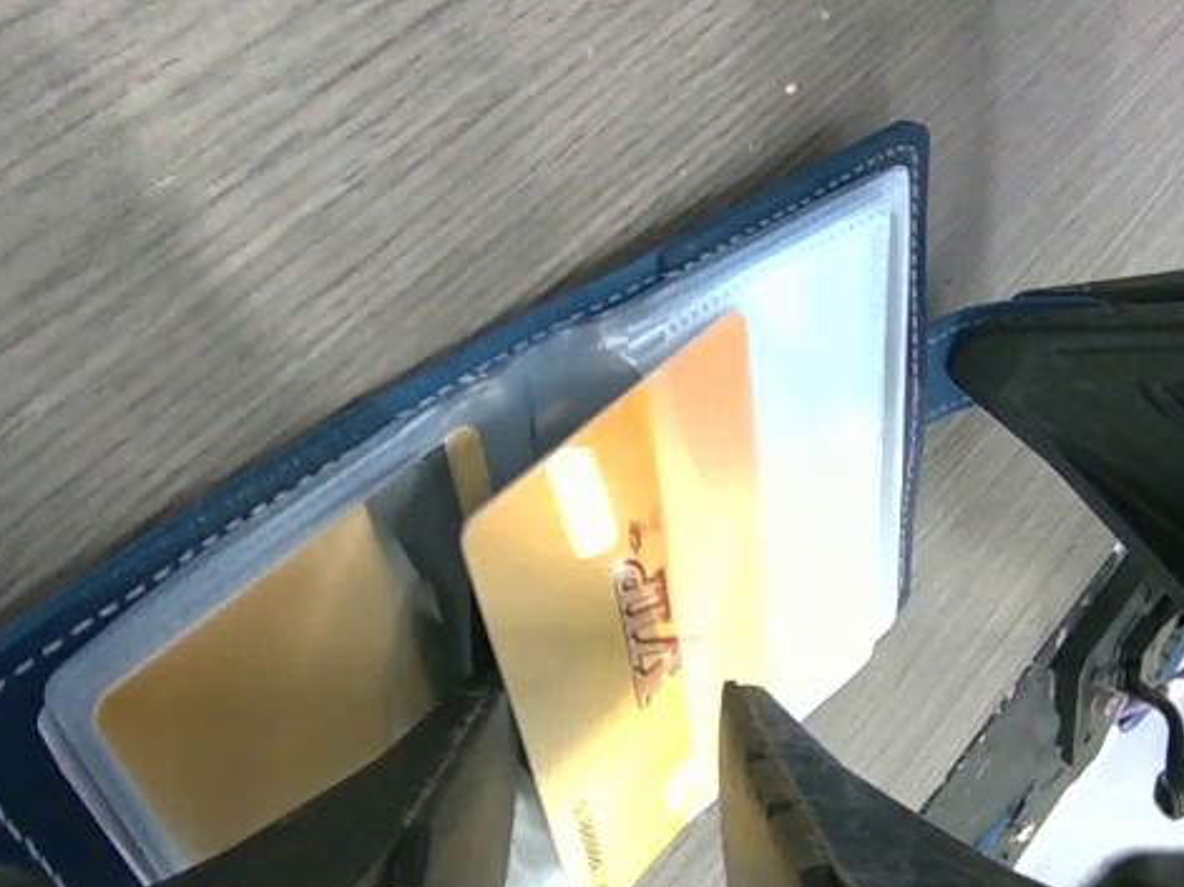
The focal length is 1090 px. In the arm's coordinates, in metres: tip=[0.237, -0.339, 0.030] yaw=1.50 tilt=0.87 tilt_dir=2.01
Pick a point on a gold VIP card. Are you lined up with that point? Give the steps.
Gold VIP card: at (617, 538)
Going straight down, the gripper lands at: (572, 676)
Gap right in the image ≈ 0.009 m
Gap up in the image ≈ 0.018 m
Image right, in the arm's axes = (cos(yaw), sin(yaw)) = (cos(1.50), sin(1.50)) = (0.071, 0.997)
Image up, in the arm's axes = (-sin(yaw), cos(yaw)) = (-0.997, 0.071)
Move = gap right × image right + gap up × image up = 0.009 × (0.071, 0.997) + 0.018 × (-0.997, 0.071) = (-0.017, 0.010) m
New position = tip + move = (0.237, -0.339) + (-0.017, 0.010) = (0.220, -0.329) m
Length of the move = √((-0.017)² + 0.010²) = 0.01972 m
Lined up (within 0.02 m)? 0.01972 < 0.02, so yes
